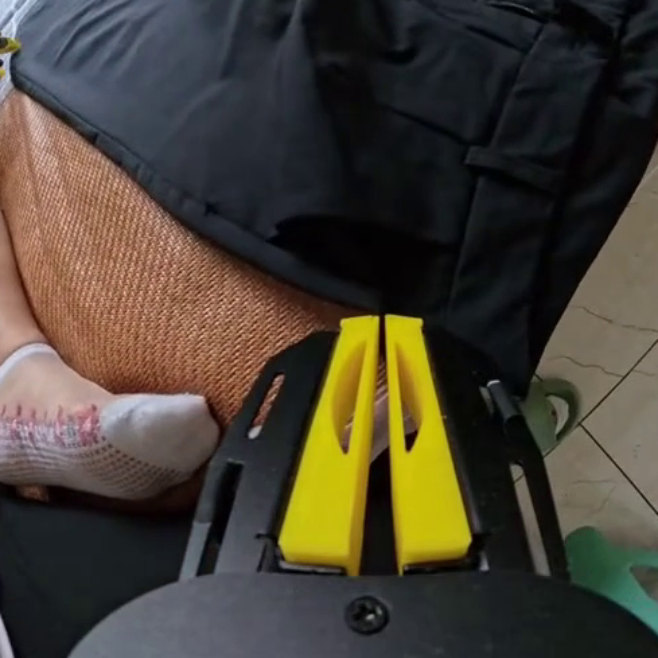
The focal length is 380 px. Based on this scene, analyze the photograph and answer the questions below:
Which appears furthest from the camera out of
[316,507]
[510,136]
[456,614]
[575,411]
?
[575,411]

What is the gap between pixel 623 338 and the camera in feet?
1.815

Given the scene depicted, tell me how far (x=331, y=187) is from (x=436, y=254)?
0.068 meters

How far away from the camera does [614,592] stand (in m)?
0.395

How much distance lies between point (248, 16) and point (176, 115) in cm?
9.6

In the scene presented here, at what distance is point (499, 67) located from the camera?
0.577 ft

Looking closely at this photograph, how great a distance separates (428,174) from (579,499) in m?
0.705

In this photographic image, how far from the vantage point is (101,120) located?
0.290m

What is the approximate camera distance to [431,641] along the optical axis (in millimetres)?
40

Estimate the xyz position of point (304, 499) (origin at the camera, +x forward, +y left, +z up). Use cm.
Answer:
(6.7, 0.5, -3.2)

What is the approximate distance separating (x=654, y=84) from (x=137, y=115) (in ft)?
1.282

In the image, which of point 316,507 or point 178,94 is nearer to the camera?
point 316,507

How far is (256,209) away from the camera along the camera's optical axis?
0.222 meters

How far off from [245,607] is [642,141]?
0.900ft

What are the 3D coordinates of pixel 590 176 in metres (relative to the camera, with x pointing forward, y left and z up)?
(0.167, -0.144, 0.087)

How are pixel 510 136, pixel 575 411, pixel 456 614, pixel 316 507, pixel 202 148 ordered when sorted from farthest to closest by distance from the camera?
pixel 575 411
pixel 202 148
pixel 510 136
pixel 316 507
pixel 456 614

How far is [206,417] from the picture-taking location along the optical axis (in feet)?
0.701

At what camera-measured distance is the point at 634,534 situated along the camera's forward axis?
20.76 inches

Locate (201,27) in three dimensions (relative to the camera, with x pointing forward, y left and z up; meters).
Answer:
(0.257, 0.121, 0.255)

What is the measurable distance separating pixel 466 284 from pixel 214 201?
166mm

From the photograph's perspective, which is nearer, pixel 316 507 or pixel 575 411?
pixel 316 507

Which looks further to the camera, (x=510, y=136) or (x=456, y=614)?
(x=510, y=136)

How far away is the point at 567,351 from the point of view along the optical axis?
1.932 ft
